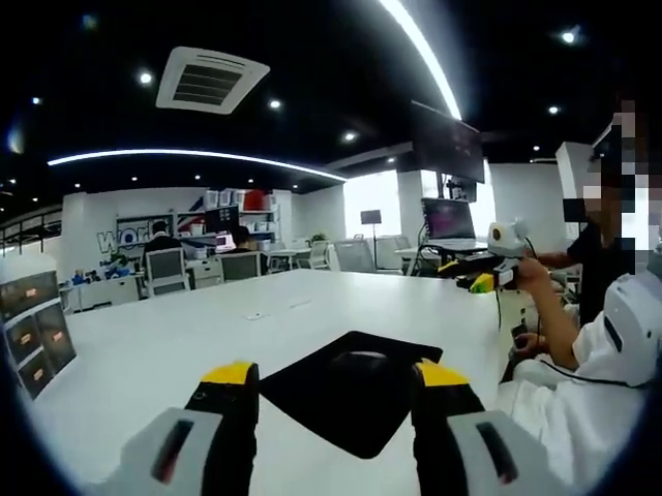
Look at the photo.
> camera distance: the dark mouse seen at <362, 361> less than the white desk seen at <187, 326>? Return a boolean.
True
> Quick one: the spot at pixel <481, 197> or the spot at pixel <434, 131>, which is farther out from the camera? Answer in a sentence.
Of the pair the spot at pixel <434, 131> and the spot at pixel <481, 197>, the one farther out is the spot at pixel <481, 197>.
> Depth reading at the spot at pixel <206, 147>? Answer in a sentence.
From the lens, the spot at pixel <206, 147> is about 3.21m away.
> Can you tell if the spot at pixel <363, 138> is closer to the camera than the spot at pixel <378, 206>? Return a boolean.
True
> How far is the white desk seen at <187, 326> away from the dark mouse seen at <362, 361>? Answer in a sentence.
Measured point to point, the white desk seen at <187, 326> and the dark mouse seen at <362, 361> are 0.49m apart.
